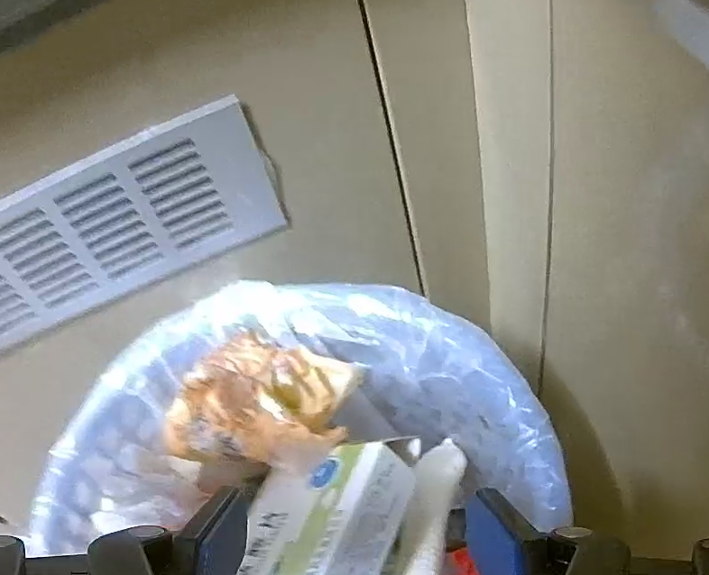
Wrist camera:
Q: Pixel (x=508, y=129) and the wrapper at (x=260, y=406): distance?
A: about 16.7 centimeters
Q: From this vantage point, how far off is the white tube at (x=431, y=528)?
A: about 29.2 centimeters
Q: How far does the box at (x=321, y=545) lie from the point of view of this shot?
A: about 25.9 centimeters
